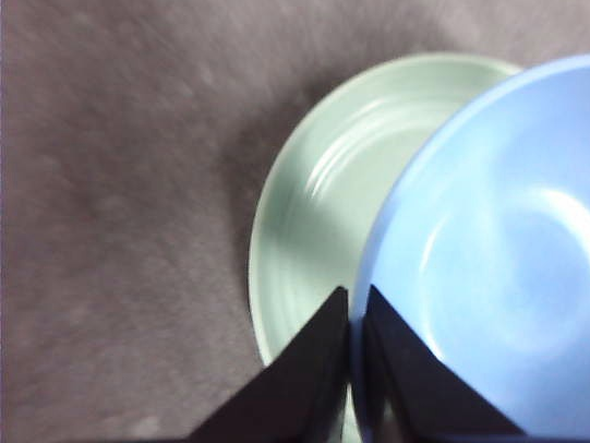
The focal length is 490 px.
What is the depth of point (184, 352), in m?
0.21
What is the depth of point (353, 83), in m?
0.23
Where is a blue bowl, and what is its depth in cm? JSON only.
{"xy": [531, 246], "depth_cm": 16.4}
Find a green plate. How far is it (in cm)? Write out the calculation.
Pixel: (338, 165)
Endpoints: (251, 310), (440, 54)
Size in the image = √((440 - 251)² + (310 - 54)²) = 318 px
Physical size ≈ 14.8 cm
Distance = focal length · physical size / size in the image = 490 · 14.8 / 318 = 22.8 cm
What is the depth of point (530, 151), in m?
0.15
